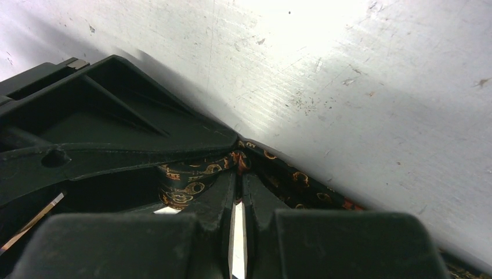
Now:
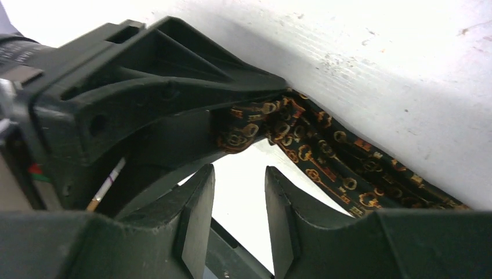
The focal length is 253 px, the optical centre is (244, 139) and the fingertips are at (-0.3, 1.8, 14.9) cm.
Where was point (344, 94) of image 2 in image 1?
[321, 137]
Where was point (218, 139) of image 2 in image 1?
[163, 197]
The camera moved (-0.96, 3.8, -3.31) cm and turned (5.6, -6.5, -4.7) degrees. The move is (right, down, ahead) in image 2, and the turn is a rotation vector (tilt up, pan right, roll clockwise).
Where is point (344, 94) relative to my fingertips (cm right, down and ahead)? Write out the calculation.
In image 1: (321, 137)
Lens distortion: small
With the camera's turn undone = (321, 137) rotated by (-5.6, 6.5, 4.7) degrees = (353, 170)
Shift in y = 170 - 94 = 76 px
Pixels from centre = 170 - 139 = 31 px
Depth = (focal length · move down - pixels from centre · move ahead) / shift = (253 · 3.8 - 31 · (-3.31)) / 76 = (961.4 - (-102.61)) / 76 = 1064.01 / 76 = 14.0 cm
Right of the camera = (x - centre x) · depth / focal length = (344 - 244) · 14.0 / 253 = 5.5 cm
Down from the camera = (y - centre y) · depth / focal length = (94 - 139) · 14.0 / 253 = -2.5 cm
From the fingertips = (right, down, depth) - fingertips = (5.5, -2.5, 14.0) - (-0.3, 1.8, 14.9) = (5.8, -4.3, -0.9) cm
Between the fingers? no
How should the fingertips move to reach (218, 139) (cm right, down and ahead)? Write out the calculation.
In image 1: (163, 197)
Lens distortion: small
With the camera's turn undone = (163, 197) rotated by (-5.6, 6.5, 4.7) degrees = (187, 216)
Shift in y = 216 - 139 = 77 px
Pixels from centre = 216 - 139 = 77 px
Depth = (focal length · move down - pixels from centre · move ahead) / shift = (253 · 3.8 - 77 · (-3.31)) / 77 = (961.4 - (-254.87)) / 77 = 1216.27 / 77 = 15.8 cm
Right of the camera = (x - centre x) · depth / focal length = (218 - 244) · 15.8 / 253 = -1.6 cm
Down from the camera = (y - centre y) · depth / focal length = (139 - 139) · 15.8 / 253 = 0.0 cm
From the fingertips = (right, down, depth) - fingertips = (-1.6, 0.0, 15.8) - (-0.3, 1.8, 14.9) = (-1.3, -1.8, 0.9) cm
Between the fingers? no
